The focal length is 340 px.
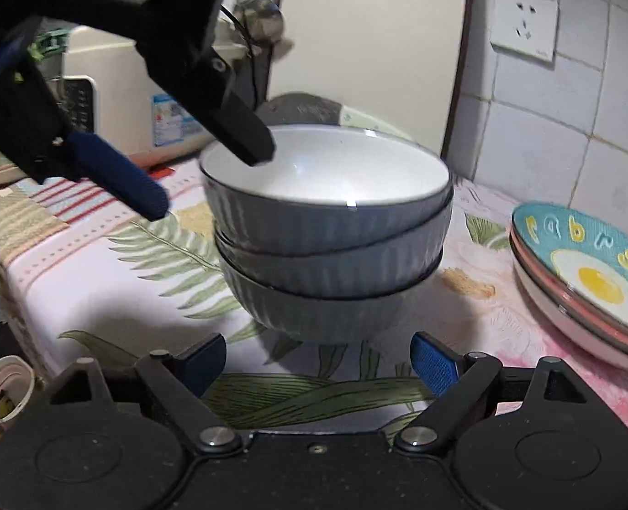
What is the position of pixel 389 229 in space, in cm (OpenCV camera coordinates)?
(2.6, -0.9, 11.3)

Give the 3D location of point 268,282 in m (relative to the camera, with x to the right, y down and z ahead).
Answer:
(-0.018, 0.010, 0.130)

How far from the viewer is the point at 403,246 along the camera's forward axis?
0.119 metres

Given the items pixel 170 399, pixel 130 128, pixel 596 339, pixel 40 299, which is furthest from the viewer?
pixel 130 128

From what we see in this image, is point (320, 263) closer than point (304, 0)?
Yes

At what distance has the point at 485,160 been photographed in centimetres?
41.2

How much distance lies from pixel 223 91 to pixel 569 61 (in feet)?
1.477

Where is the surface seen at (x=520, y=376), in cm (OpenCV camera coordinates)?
(5.8, 3.4, 7.9)

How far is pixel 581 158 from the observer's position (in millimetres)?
338

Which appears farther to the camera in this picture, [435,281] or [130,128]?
[130,128]

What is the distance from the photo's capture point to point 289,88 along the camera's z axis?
44.5 centimetres

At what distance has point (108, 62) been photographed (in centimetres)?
28.8

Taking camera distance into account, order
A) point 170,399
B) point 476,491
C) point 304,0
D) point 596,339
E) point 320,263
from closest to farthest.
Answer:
point 476,491
point 170,399
point 320,263
point 596,339
point 304,0

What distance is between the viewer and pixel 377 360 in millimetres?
174

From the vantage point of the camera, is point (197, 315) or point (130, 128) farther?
point (130, 128)

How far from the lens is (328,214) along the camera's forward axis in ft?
0.349

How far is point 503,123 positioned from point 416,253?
37.3 cm

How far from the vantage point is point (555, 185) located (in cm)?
37.4

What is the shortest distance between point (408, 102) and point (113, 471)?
433 mm

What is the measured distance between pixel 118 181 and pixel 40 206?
30.0 centimetres

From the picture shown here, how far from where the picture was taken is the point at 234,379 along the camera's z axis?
0.158 m

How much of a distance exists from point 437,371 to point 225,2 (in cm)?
62.7

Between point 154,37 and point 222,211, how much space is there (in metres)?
0.070
